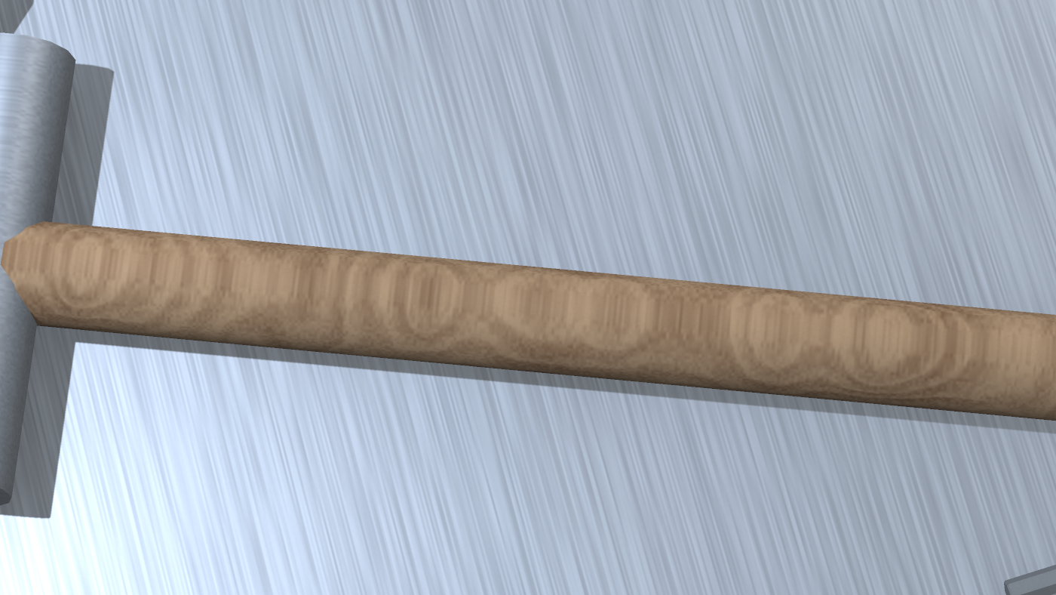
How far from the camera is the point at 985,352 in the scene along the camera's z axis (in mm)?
905

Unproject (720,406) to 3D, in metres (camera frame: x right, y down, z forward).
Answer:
(0.046, 0.026, 0.928)

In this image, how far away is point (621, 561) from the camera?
3.005 ft

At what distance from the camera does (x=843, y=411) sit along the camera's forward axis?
3.042ft

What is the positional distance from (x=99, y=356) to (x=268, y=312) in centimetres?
4.8

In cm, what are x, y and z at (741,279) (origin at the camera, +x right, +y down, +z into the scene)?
(5.1, -0.4, 93.8)

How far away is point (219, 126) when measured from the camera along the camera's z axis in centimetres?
95.1

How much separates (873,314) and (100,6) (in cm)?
20.7

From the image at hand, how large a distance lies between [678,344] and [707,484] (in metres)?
0.037

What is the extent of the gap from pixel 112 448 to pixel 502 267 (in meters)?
0.102

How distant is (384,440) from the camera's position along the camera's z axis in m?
0.926

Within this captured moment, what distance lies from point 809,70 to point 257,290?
149 mm

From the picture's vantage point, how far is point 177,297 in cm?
91.2

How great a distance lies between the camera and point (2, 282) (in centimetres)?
91.2

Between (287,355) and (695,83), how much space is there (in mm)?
121

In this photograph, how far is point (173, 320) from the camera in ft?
3.001

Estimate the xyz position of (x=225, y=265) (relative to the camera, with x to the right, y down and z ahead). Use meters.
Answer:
(-0.071, -0.008, 0.913)

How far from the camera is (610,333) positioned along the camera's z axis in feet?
2.979
